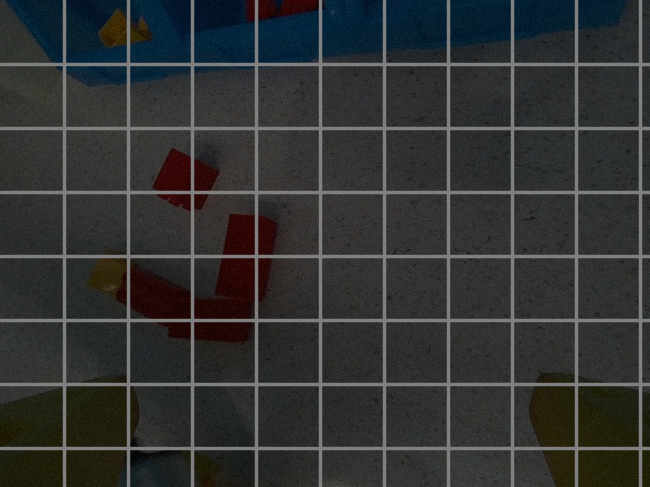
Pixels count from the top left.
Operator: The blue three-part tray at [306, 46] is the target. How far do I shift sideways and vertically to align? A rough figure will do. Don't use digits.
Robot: left two centimetres / up eight centimetres
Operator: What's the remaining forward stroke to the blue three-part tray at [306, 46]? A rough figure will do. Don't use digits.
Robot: twenty-five centimetres
